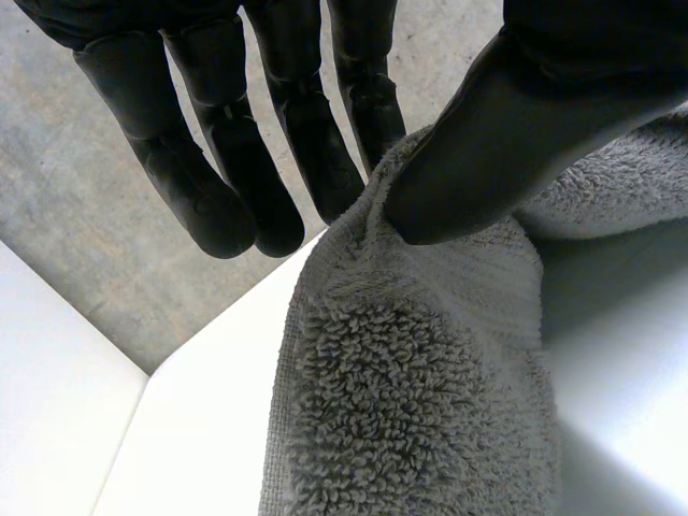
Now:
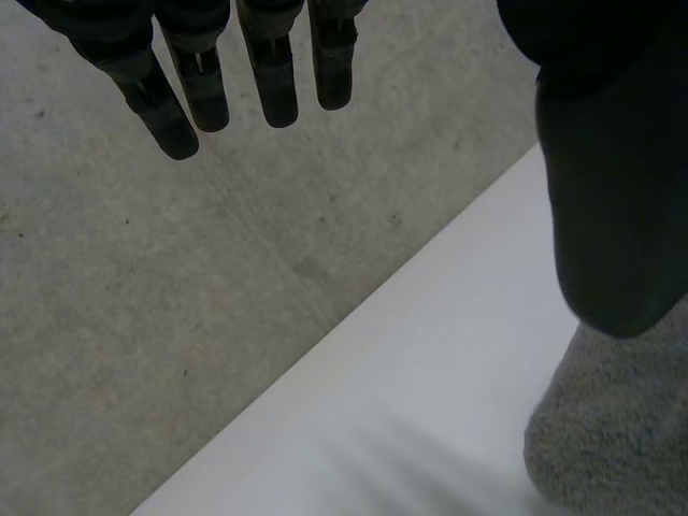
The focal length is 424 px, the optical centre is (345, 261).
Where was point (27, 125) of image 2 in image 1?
out of view
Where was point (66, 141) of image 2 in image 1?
out of view
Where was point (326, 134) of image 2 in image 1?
out of view
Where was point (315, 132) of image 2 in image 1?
out of view
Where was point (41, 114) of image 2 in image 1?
out of view
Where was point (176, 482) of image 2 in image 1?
[270, 279]
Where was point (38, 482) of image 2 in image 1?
[168, 268]
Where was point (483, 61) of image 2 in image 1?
out of view
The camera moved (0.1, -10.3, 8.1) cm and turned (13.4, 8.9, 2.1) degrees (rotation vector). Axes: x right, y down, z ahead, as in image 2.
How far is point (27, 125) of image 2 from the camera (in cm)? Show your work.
In image 1: out of view, so can't triangulate
Depth ~ 53.6 cm
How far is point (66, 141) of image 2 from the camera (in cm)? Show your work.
In image 1: out of view, so can't triangulate
Depth ~ 55.3 cm
